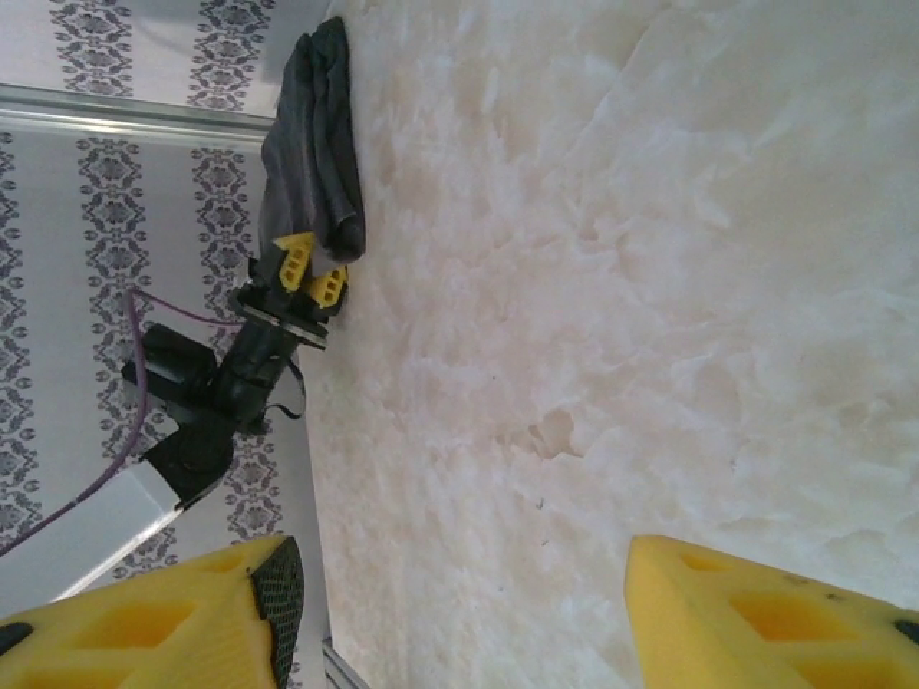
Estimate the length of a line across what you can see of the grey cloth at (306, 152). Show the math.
Real size ~ 21.9 cm
Edges: (299, 38), (315, 275)
Size in the image = sqrt((315 - 299)**2 + (275 - 38)**2) = 238 px
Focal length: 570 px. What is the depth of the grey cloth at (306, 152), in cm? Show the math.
Distance from the camera = focal length * real size / size in the image = 570 * 21.9 / 238 = 52.4 cm
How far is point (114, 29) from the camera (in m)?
0.591
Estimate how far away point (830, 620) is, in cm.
6.5
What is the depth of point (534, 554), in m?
0.334
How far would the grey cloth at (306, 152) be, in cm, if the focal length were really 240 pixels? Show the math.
Distance from the camera = focal length * real size / size in the image = 240 * 21.9 / 238 = 22.1 cm
